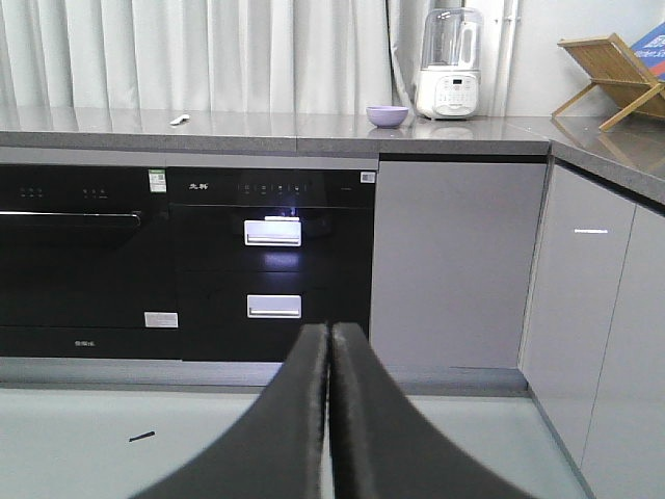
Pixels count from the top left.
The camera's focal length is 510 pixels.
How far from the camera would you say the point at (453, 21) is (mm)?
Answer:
around 1750 millimetres
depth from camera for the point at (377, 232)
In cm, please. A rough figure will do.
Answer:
around 149 centimetres
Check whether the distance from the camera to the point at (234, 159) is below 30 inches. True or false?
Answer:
false
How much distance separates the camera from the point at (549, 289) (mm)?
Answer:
around 1422 millimetres
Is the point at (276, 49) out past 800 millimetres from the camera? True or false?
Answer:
true
